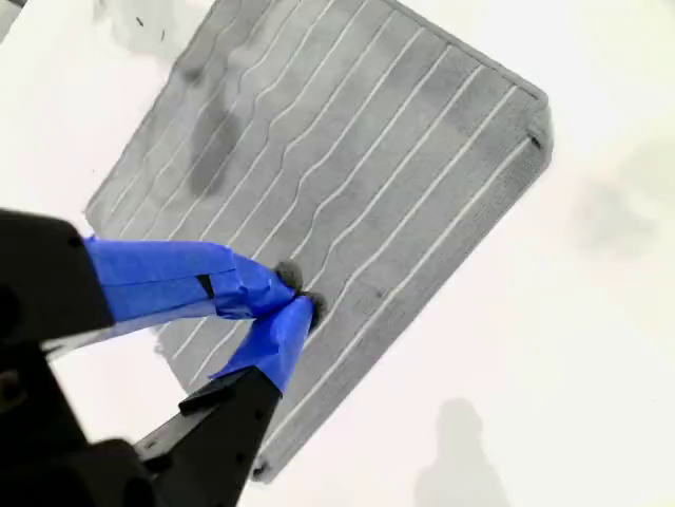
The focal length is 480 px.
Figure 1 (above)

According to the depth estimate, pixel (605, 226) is 0.233 meters from the camera.
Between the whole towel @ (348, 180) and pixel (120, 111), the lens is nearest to the whole towel @ (348, 180).
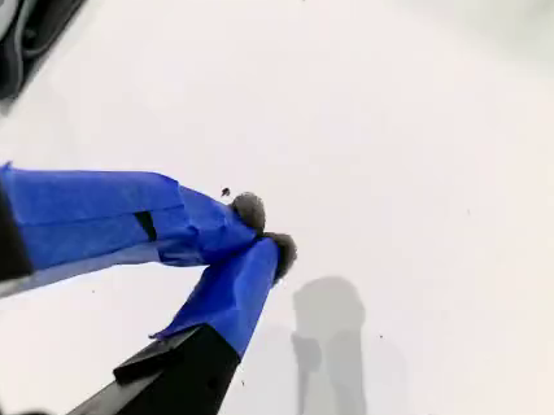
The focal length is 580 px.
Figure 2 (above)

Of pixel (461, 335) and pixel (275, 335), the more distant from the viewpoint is pixel (275, 335).
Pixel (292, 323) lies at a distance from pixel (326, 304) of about 0.012 meters.
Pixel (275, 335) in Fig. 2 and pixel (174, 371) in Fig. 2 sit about 0.072 meters from each other.
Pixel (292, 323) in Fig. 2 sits 0.162 meters from the camera.
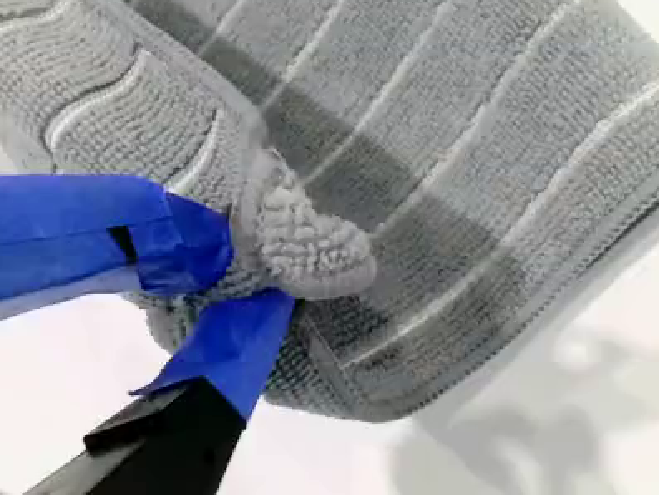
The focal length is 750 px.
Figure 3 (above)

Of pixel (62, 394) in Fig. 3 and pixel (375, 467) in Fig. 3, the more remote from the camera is pixel (62, 394) in Fig. 3.
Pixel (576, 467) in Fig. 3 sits 0.205 meters from the camera.
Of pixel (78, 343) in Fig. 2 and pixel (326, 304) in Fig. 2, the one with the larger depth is pixel (78, 343) in Fig. 2.
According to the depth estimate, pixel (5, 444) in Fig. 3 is 0.292 meters from the camera.
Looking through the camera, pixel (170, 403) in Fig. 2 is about 0.091 meters away.
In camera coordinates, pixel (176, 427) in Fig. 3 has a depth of 0.100 meters.
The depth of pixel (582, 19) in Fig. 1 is 0.251 meters.
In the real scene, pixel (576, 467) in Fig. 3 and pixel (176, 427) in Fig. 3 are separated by 0.140 meters, point to point.
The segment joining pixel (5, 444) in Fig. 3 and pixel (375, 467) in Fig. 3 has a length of 0.151 meters.
